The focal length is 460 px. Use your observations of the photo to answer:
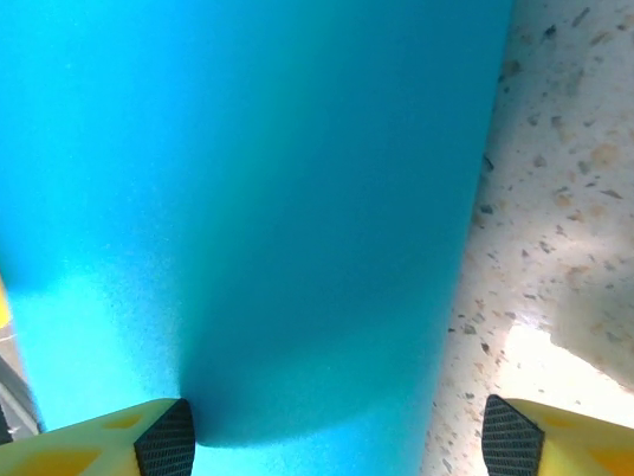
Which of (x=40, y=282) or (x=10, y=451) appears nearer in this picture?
(x=10, y=451)

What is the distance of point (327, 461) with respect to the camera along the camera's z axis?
0.325 feet

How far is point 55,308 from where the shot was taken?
0.325 feet

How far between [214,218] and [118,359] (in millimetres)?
41

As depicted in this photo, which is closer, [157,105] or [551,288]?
[157,105]

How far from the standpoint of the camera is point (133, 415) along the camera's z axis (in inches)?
3.19

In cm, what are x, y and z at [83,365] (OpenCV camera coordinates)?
(-5.1, 2.8, 10.2)

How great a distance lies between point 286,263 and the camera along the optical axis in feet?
0.268

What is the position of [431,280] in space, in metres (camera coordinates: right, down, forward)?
(0.022, 0.008, 0.090)

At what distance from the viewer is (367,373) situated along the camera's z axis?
0.091 meters

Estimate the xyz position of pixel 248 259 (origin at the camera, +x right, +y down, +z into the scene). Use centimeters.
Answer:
(-1.2, 0.4, 8.2)

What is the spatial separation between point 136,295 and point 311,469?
5.3 centimetres

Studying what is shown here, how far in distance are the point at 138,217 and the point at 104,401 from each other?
4.7 cm

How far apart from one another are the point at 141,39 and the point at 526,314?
3.72 inches

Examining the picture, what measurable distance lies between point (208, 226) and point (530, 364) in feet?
0.264

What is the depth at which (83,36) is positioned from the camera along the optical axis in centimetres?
7.3

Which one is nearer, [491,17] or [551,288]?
[491,17]

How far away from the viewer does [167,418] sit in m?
0.081

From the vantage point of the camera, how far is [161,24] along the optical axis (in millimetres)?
70

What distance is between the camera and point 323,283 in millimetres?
83
